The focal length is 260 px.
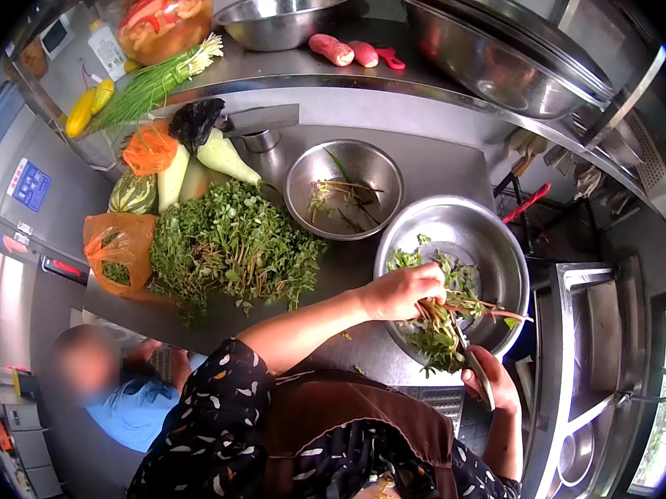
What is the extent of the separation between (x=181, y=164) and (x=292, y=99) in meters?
0.403

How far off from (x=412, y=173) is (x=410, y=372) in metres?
0.560

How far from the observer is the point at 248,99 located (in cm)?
70.0

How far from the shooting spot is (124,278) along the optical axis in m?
0.503

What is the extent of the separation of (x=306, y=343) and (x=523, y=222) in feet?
2.643

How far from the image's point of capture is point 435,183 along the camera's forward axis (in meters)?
0.719

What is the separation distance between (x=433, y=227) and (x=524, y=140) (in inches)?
16.61

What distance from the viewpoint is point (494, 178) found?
33.32 inches

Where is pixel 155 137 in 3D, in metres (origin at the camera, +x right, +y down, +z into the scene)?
(-0.572, -0.375, 0.623)

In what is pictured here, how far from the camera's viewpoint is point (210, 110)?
59.7 centimetres

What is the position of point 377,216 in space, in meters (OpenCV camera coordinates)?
(0.115, -0.085, 0.659)

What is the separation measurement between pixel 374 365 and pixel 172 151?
836 mm

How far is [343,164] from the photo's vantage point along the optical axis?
65.9cm

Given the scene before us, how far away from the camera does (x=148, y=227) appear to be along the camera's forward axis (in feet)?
1.784

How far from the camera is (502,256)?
542mm

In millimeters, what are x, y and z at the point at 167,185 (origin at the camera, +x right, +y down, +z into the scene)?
(-497, -202, 637)

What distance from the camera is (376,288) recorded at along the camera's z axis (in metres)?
0.342
